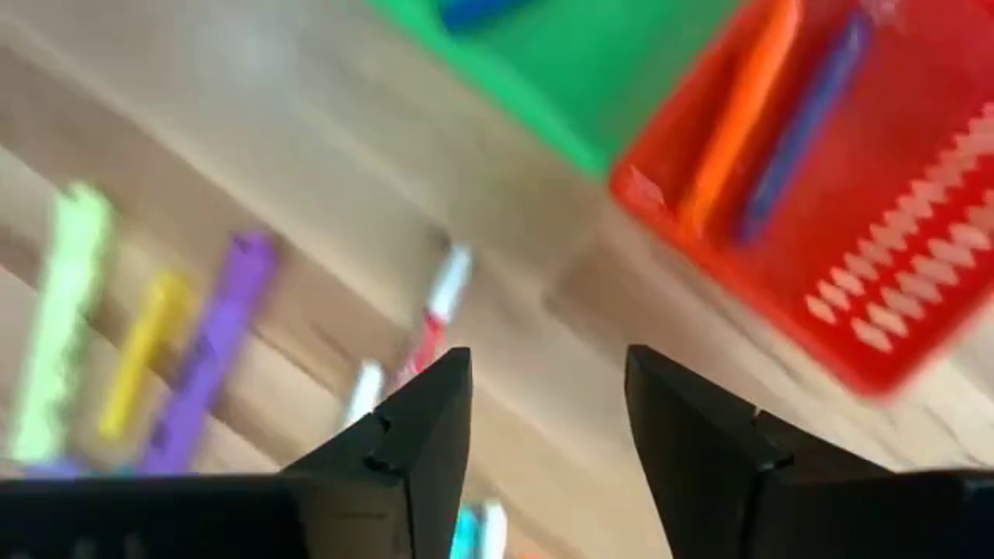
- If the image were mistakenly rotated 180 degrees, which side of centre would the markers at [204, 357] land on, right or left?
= right
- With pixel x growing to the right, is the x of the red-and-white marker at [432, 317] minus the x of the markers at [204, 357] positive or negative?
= positive
